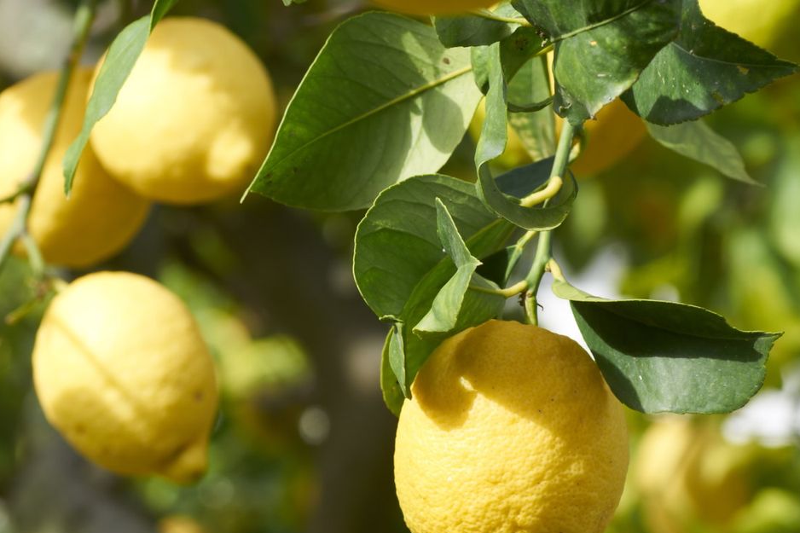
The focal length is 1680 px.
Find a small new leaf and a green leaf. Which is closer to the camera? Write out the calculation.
Small new leaf: pixel (669, 354), depth ~ 50.3 cm
Green leaf: pixel (369, 115), depth ~ 55.6 cm
Comparison: 50.3 < 55.6
Closer to the camera: small new leaf
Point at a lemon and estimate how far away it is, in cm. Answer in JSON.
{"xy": [509, 454], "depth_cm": 51.1}
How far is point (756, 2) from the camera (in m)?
0.631
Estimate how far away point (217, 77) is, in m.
0.655
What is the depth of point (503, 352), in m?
0.517
